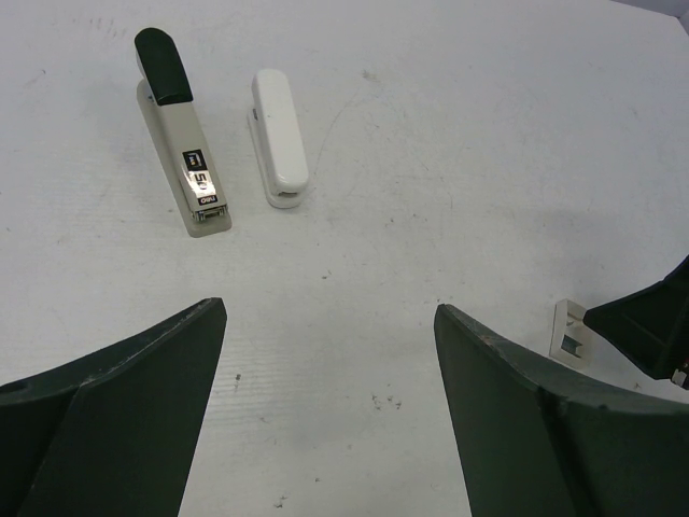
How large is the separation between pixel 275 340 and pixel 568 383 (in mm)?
238

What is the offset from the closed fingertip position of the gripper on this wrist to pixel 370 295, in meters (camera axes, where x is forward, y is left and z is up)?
(0.183, -0.027, -0.008)

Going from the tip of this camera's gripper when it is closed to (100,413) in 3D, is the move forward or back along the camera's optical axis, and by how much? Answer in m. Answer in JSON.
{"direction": "back", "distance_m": 0.074}

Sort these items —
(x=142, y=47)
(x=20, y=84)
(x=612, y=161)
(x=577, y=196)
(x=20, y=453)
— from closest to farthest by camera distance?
(x=20, y=453) < (x=142, y=47) < (x=20, y=84) < (x=577, y=196) < (x=612, y=161)

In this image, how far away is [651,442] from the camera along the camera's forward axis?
4.6cm

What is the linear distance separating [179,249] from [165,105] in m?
0.101

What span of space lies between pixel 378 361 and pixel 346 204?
135mm

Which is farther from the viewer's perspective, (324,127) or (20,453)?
(324,127)

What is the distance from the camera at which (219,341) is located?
147 mm

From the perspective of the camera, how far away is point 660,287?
11.01 inches

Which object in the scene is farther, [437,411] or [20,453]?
[437,411]

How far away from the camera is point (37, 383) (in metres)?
0.076

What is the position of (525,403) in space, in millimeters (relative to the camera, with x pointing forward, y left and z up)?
(75, -33, -25)

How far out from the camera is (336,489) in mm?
268

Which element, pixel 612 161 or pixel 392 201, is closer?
pixel 392 201

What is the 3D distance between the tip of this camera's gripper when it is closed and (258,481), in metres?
0.166

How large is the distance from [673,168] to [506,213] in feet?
0.971

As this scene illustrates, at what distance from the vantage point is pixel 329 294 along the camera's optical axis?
12.72 inches

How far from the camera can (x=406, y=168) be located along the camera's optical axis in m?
0.399

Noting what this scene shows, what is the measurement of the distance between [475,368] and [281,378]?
0.204 metres

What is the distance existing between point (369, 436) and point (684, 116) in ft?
2.134

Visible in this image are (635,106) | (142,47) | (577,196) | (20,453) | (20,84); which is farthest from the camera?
(635,106)

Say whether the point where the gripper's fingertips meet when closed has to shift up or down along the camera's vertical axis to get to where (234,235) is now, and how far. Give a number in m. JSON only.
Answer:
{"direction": "up", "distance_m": 0.038}

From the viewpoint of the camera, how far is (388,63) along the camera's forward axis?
1.497ft

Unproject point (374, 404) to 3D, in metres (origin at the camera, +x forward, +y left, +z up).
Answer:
(0.297, -0.022, -0.099)

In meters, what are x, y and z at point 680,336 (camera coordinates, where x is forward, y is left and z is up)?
(0.263, -0.213, -0.046)

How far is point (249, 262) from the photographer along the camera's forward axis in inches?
12.40
